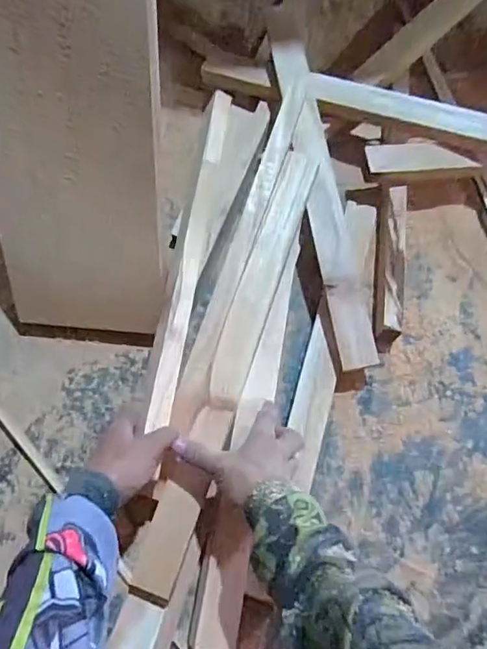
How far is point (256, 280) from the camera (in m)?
0.616
